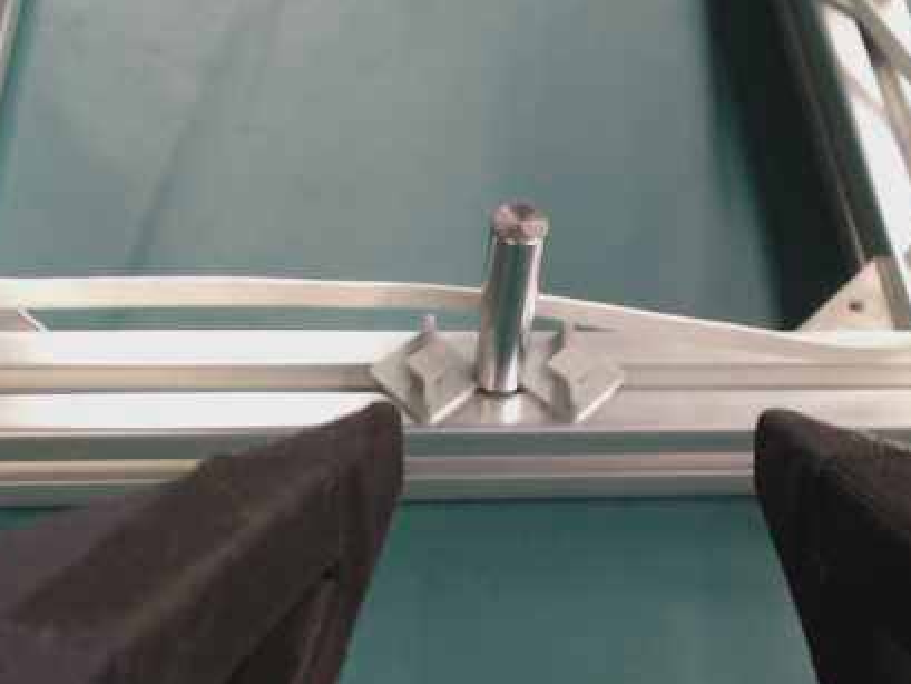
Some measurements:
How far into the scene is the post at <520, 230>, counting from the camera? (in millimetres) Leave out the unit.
290

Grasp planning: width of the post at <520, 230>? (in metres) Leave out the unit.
0.01

